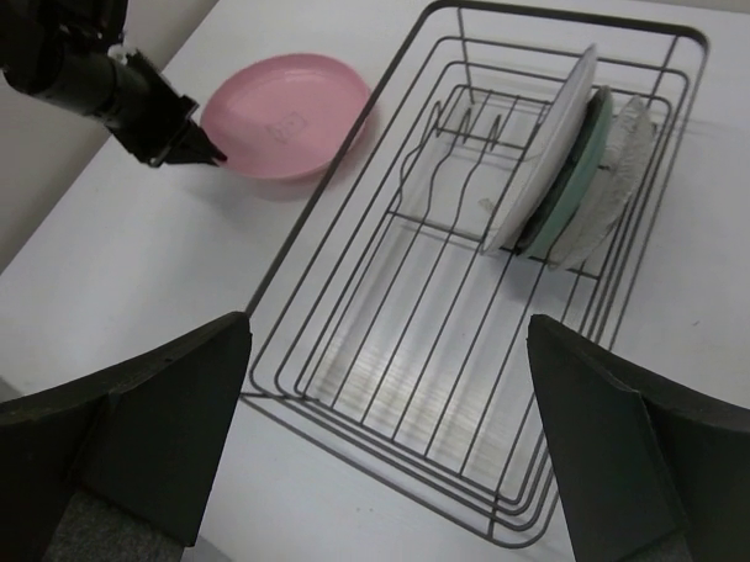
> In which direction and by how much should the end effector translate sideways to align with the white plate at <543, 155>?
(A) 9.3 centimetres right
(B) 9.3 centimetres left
(A)
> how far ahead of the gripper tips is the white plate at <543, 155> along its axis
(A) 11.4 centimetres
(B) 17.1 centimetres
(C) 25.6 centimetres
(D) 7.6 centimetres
(B)
